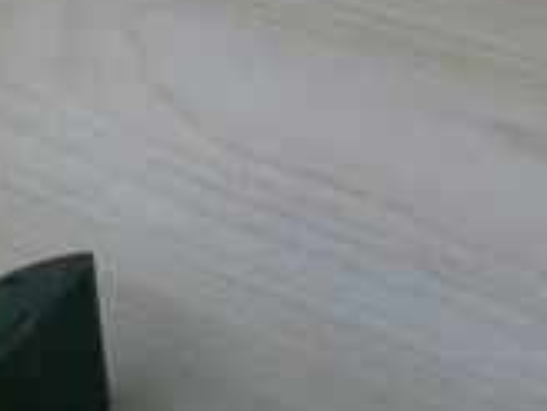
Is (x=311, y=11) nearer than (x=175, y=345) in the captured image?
No

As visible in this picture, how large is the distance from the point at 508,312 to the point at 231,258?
0.043 meters

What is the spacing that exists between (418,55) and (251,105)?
0.032 metres

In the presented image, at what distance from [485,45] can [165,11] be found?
6.1 centimetres

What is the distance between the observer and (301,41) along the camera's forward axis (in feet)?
0.448

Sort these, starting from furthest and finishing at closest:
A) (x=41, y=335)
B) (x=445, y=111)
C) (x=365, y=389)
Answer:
1. (x=445, y=111)
2. (x=365, y=389)
3. (x=41, y=335)

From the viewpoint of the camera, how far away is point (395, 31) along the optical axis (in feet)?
0.445

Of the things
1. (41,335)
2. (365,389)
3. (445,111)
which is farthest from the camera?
(445,111)

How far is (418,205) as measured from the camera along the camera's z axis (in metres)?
0.116

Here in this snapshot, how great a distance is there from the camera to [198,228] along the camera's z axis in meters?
0.118

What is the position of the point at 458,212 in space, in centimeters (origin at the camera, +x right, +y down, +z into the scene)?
(3.0, 0.1, 11.5)

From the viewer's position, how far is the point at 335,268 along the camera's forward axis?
0.112 m

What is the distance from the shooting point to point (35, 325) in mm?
75

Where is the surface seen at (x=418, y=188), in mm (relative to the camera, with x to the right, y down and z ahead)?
(24, -3, 118)

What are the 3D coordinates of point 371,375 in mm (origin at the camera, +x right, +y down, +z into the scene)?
(14, 25, 104)

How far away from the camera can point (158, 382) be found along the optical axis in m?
0.106

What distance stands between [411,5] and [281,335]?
0.070 m

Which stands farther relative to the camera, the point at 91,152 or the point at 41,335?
the point at 91,152

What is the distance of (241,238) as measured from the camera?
11.7 cm

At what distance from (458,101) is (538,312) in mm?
41

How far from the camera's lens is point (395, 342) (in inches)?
4.16

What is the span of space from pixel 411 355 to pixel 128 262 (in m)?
0.046
